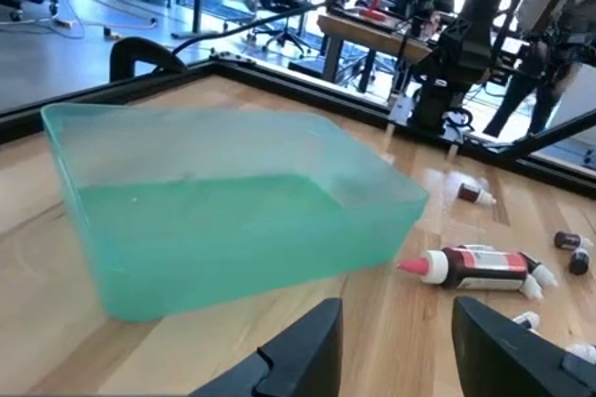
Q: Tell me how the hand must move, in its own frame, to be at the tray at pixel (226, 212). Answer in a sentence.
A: Shift 13.3 cm to the left, 5.1 cm down and 27.7 cm forward.
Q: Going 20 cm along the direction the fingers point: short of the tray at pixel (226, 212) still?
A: Yes.
